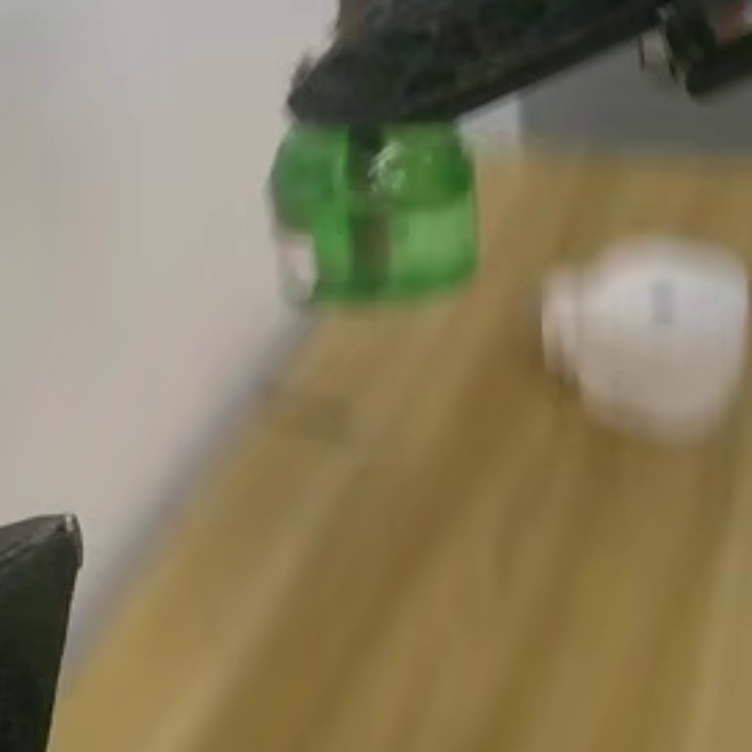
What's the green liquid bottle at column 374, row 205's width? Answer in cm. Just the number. 4.1
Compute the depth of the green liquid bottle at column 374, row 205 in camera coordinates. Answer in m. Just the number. 0.216
